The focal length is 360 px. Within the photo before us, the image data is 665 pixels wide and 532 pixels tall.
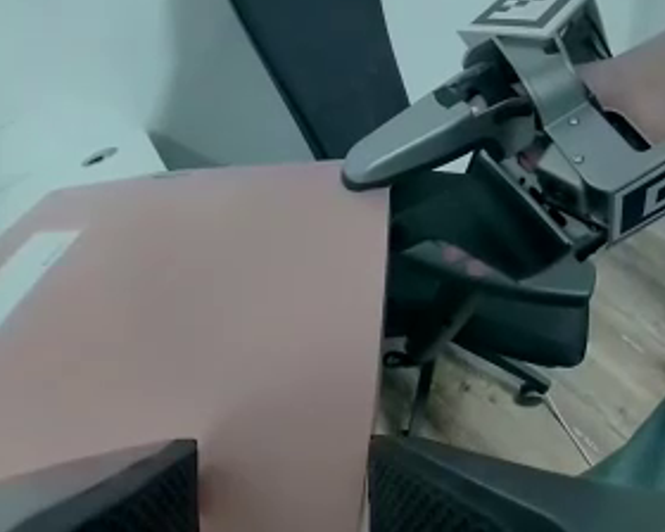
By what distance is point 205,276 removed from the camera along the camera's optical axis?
13.6 cm

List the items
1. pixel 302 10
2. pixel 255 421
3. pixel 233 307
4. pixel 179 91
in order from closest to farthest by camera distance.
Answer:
pixel 255 421 < pixel 233 307 < pixel 302 10 < pixel 179 91

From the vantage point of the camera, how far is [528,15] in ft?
0.55

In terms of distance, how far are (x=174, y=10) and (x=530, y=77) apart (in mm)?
660

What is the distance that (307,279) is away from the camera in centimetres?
13.5

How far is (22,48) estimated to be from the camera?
16.39 inches

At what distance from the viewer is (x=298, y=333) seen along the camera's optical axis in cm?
12.2

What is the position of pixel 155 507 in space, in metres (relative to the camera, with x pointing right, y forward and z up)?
(-0.040, 0.068, -0.057)

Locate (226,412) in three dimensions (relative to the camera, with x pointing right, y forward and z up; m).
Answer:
(-0.033, 0.107, -0.048)

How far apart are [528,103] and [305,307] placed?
158mm

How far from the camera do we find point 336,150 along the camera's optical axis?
0.59 metres

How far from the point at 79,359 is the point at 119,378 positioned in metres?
0.02

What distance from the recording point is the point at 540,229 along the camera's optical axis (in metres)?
0.20

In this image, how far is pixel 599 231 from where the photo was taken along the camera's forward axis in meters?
0.18

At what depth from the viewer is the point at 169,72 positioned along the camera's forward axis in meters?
0.59

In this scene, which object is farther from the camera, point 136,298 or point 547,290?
point 547,290

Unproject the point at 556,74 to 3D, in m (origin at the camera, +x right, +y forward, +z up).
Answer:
(0.111, 0.150, 0.092)

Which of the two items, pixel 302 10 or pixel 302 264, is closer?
pixel 302 264

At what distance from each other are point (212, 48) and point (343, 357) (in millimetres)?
716

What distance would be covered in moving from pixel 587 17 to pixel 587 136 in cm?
9.3

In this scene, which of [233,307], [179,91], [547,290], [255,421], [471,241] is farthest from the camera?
[179,91]

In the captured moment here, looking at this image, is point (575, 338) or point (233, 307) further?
point (575, 338)
